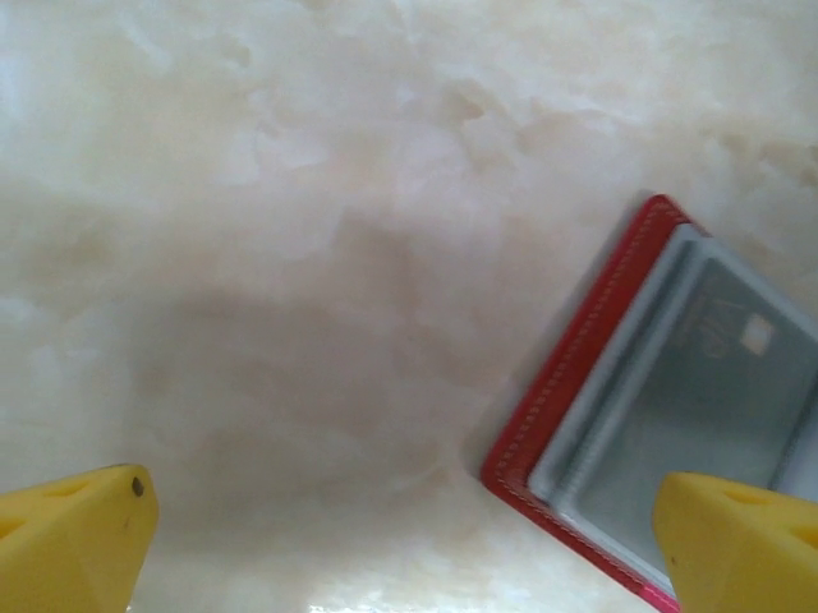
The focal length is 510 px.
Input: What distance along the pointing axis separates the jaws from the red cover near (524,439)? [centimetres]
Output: 4.1 centimetres
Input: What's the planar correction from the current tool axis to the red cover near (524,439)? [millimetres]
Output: 34 millimetres to the right, 22 millimetres down
